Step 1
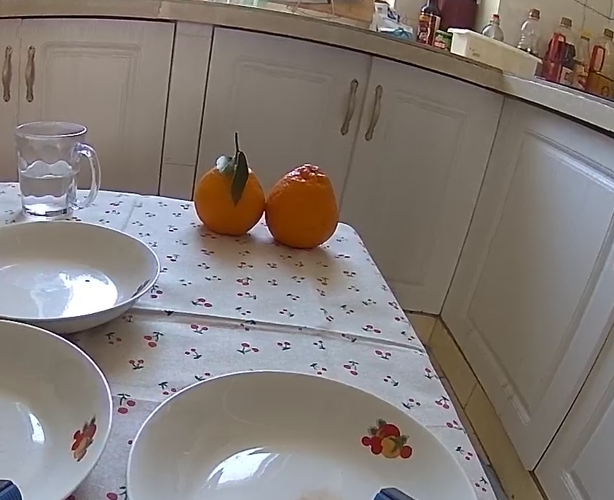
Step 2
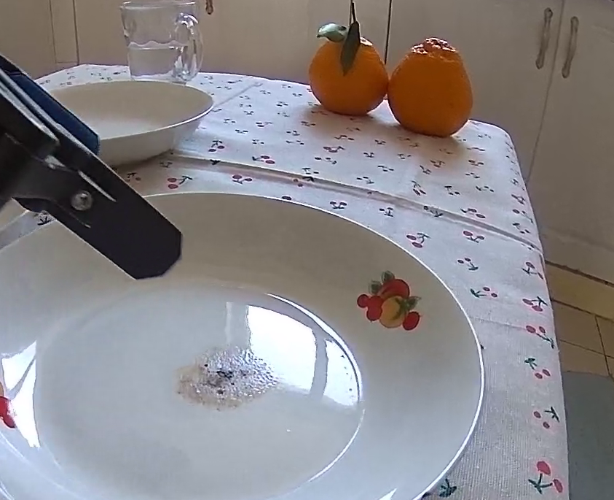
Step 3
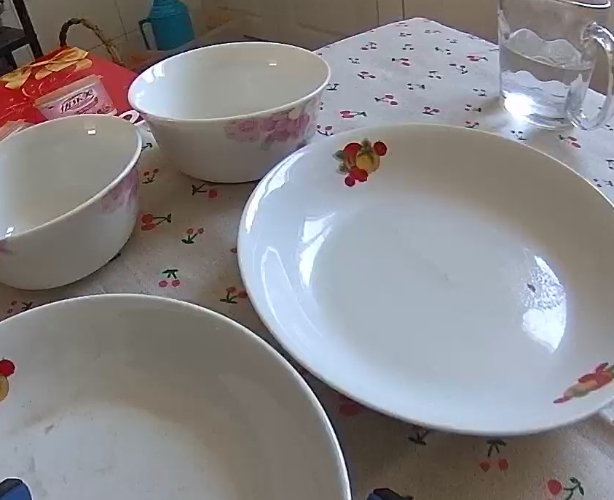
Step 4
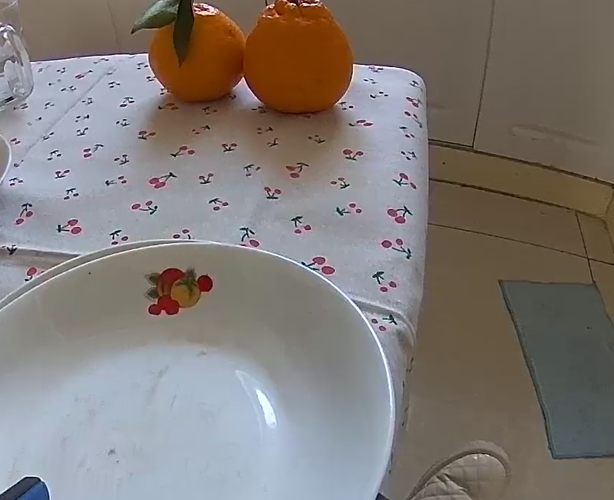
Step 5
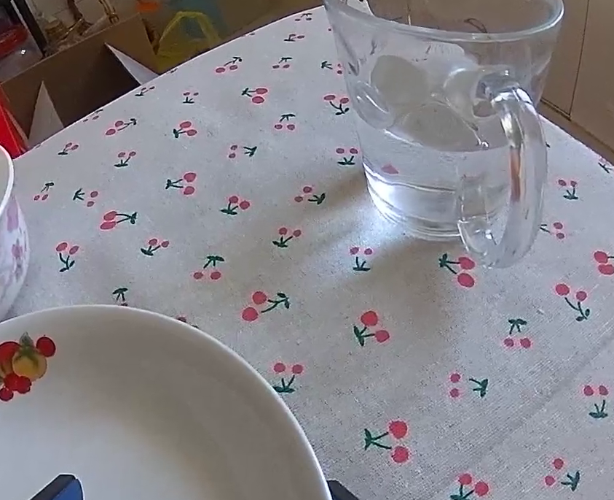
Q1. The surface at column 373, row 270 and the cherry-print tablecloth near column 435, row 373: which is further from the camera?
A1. the surface at column 373, row 270

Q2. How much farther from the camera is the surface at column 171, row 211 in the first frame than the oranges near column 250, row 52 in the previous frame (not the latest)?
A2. 25.7 centimetres

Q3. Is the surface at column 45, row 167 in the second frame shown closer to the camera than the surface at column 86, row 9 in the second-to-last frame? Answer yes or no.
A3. yes

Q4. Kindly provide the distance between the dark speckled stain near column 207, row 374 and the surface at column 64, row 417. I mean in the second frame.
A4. 5.0 centimetres

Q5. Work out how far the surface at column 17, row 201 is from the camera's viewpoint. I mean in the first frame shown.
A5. 58.5 centimetres

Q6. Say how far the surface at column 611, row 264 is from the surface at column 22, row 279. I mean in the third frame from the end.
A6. 27.1 centimetres

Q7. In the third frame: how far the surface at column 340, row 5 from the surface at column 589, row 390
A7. 143.3 centimetres

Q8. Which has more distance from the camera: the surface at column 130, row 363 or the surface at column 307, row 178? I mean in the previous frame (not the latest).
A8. the surface at column 307, row 178

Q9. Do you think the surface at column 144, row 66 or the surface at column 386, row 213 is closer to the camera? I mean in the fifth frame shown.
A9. the surface at column 386, row 213

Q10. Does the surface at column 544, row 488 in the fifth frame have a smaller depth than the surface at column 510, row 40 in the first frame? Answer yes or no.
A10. yes

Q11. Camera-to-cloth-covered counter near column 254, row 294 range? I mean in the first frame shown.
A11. 49.0 centimetres

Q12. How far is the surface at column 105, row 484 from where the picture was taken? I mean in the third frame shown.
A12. 16.8 centimetres

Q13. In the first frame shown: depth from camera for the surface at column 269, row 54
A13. 125.1 centimetres

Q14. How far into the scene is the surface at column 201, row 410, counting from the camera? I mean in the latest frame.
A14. 14.5 centimetres

